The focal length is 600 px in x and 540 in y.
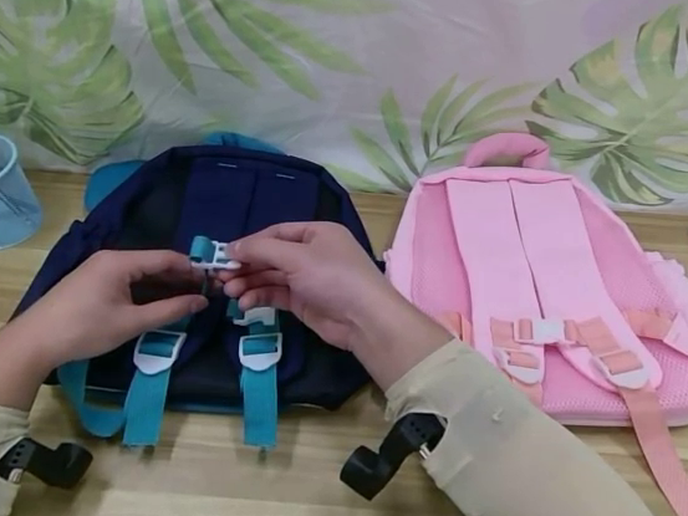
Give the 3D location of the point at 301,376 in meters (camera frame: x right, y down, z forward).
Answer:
(-0.032, 0.101, 0.482)

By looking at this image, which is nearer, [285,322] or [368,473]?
[368,473]

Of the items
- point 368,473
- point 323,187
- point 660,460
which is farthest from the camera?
point 323,187

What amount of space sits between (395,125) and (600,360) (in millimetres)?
327

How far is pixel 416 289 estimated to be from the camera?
1.776 ft

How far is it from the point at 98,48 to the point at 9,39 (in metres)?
0.069

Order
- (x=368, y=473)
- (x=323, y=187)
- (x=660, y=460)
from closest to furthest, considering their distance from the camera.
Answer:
(x=368, y=473) → (x=660, y=460) → (x=323, y=187)

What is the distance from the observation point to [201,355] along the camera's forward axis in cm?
51.0

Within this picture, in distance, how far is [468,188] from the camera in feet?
2.039

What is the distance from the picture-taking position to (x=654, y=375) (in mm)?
488

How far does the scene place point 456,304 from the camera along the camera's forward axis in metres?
0.542

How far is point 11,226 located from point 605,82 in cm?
62.6

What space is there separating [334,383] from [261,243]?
14.2 cm

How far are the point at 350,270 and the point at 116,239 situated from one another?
11.23 inches

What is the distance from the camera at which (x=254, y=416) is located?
0.466 m

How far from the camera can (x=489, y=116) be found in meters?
0.634

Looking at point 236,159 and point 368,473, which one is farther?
point 236,159

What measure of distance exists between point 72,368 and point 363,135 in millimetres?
375

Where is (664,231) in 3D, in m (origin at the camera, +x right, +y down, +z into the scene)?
(0.351, -0.033, 0.660)

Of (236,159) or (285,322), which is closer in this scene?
(285,322)

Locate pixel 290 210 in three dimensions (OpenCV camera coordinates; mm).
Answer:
(-53, -53, 606)

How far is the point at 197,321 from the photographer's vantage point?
0.513 metres

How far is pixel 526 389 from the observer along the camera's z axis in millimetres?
475
